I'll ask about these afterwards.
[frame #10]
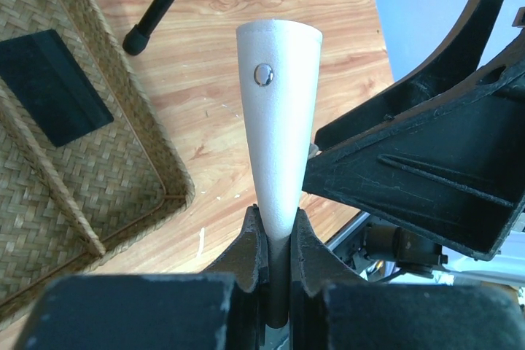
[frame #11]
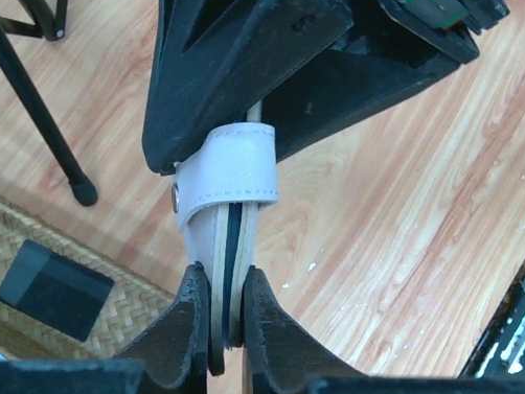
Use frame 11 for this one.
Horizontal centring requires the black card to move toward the right.
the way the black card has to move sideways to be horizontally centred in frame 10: right.
